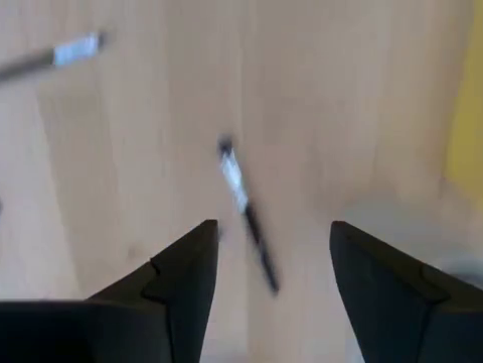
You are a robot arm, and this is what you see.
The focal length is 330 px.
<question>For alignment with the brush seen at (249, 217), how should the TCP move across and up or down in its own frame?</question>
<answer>left by 0.009 m, then down by 0.057 m</answer>
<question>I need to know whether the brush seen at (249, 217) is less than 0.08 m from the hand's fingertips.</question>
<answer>no</answer>
